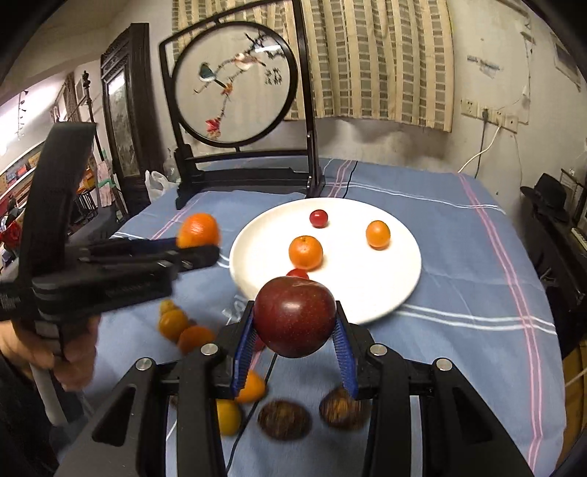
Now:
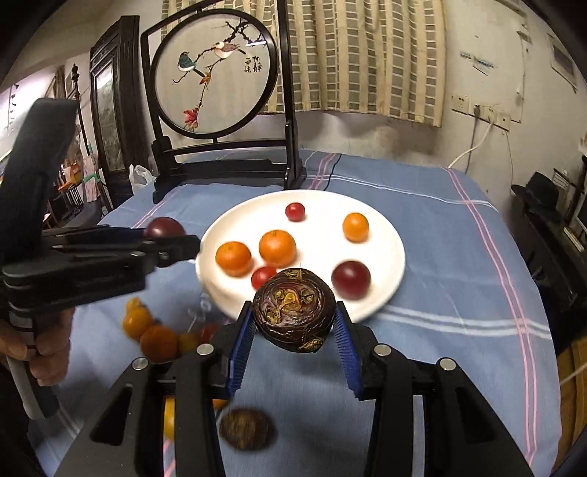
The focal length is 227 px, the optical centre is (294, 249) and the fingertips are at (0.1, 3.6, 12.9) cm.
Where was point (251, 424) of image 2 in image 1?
[291, 415]
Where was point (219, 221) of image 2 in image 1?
[248, 228]
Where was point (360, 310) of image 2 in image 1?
[382, 308]
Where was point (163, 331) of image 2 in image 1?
[202, 331]
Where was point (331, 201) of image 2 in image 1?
[352, 209]
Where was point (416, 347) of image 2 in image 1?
[432, 340]
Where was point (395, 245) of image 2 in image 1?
[413, 250]
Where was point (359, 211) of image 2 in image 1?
[380, 218]
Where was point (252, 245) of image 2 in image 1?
[281, 250]
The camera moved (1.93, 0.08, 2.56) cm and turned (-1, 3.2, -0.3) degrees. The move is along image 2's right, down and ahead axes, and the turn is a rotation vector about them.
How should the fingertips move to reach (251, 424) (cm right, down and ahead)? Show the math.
In image 1: (291, 415)
Lens distortion: too large to triangulate
Estimated depth ≈ 13.1 cm
Right of the camera ≈ -3.2 cm
Down from the camera ≈ 13.2 cm
From the fingertips = (right, down, depth) − fingertips = (-3.2, 13.2, 13.1) − (0.1, 3.6, 12.9) = (-3.3, 9.6, 0.2) cm
Between the fingers? no
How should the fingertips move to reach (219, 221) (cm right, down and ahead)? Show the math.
In image 1: (248, 228)
Lens distortion: too large to triangulate
Estimated depth ≈ 31.6 cm
Right of the camera ≈ -11.0 cm
Down from the camera ≈ -4.1 cm
From the fingertips = (right, down, depth) − fingertips = (-11.0, -4.1, 31.6) − (0.1, 3.6, 12.9) = (-11.1, -7.7, 18.7) cm
Between the fingers? no
